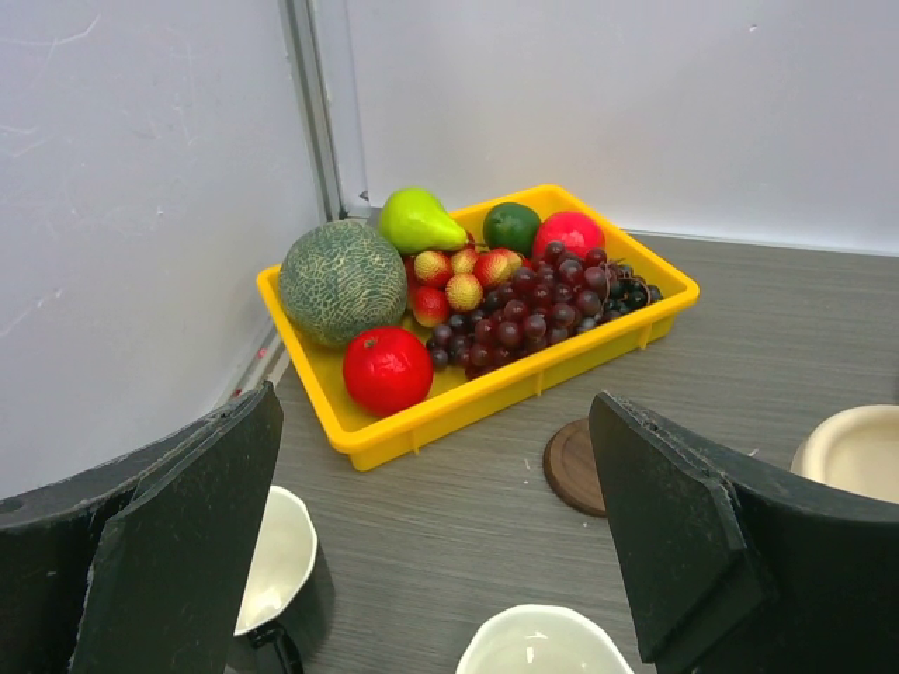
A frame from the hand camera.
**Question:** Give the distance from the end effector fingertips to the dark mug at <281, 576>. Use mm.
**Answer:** My estimate: 235 mm.

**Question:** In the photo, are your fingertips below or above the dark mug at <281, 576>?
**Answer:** In the photo, the fingertips are above the dark mug at <281, 576>.

